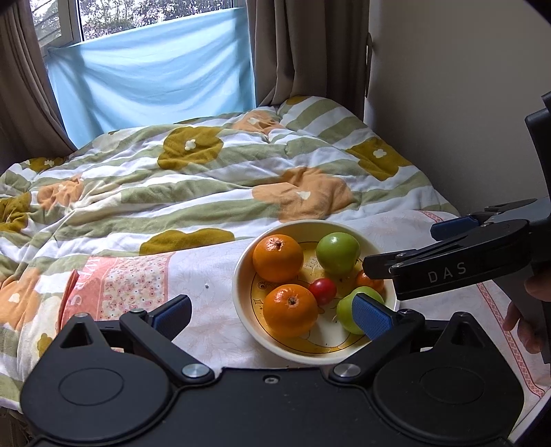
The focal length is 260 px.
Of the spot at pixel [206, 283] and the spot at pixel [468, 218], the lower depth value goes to the spot at pixel [468, 218].
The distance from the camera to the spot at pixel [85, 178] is 80.3 centimeters.
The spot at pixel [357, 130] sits 94.5 centimeters from the camera.
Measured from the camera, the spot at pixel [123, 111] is 115.6 centimeters away.
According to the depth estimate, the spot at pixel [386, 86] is 103.4 centimeters from the camera.
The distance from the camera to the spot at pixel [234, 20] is 97.2 centimeters.
